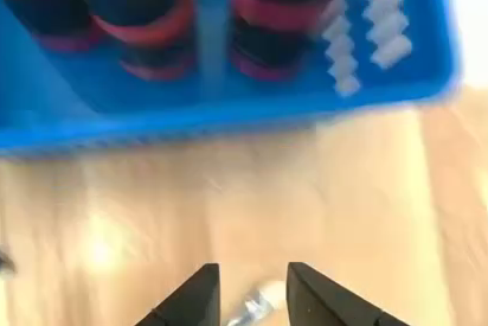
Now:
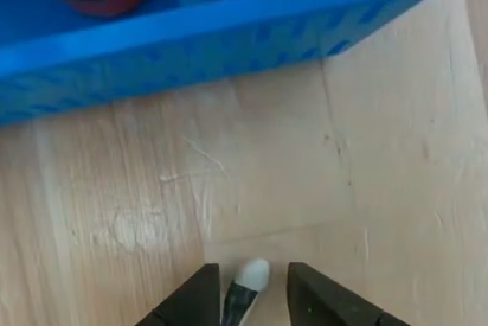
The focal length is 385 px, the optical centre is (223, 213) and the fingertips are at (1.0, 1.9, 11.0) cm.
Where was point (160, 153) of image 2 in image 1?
[184, 186]
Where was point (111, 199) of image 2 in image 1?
[142, 219]
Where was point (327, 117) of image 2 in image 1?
[314, 171]
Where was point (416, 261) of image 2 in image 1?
[375, 281]
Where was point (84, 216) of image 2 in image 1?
[118, 230]
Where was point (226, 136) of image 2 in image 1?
[238, 177]
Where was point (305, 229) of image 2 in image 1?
[291, 249]
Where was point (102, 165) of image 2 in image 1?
[136, 192]
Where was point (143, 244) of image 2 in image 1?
[164, 255]
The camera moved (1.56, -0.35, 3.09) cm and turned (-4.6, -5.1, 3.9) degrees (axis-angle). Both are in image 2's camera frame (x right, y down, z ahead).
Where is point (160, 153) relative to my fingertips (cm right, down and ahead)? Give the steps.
Same point in image 1: (184, 186)
Lens distortion: small
With the camera's turn undone = (184, 186) rotated by (4.6, 5.1, -3.9) degrees = (215, 156)
Parallax in x = 215 - 160 = 55 px
Pixels from centre = 215 - 223 = -8 px
Depth = (focal length * move right - pixels from centre * move ahead) / parallax = (385 * 1.56 - (-8) * 3.09) / 55 = (600.6 - (-24.72)) / 55 = 625.32 / 55 = 11.4 cm
Right of the camera = (x - centre x) * depth / focal length = (160 - 223) * 11.4 / 385 = -1.9 cm
Down from the camera = (y - centre y) * depth / focal length = (153 - 213) * 11.4 / 385 = -1.8 cm
From the fingertips = (right, down, depth) - fingertips = (-1.9, -1.8, 11.4) - (1.0, 1.9, 11.0) = (-2.9, -3.7, 0.4) cm
Between the fingers? no
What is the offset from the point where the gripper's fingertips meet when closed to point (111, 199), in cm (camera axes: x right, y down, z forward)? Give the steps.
Same point in image 1: (142, 219)
Lens distortion: small
With the camera's turn undone = (142, 219) rotated by (4.6, 5.1, -3.9) degrees = (177, 192)
Parallax in x = 177 - 111 = 66 px
Pixels from centre = 177 - 223 = -46 px
Depth = (focal length * move right - pixels from centre * move ahead) / parallax = (385 * 1.56 - (-46) * 3.09) / 66 = (600.6 - (-142.14)) / 66 = 742.74 / 66 = 11.3 cm
Right of the camera = (x - centre x) * depth / focal length = (111 - 223) * 11.3 / 385 = -3.3 cm
Down from the camera = (y - centre y) * depth / focal length = (199 - 213) * 11.3 / 385 = -0.4 cm
From the fingertips = (right, down, depth) - fingertips = (-3.3, -0.4, 11.3) - (1.0, 1.9, 11.0) = (-4.3, -2.3, 0.3) cm
Between the fingers? no
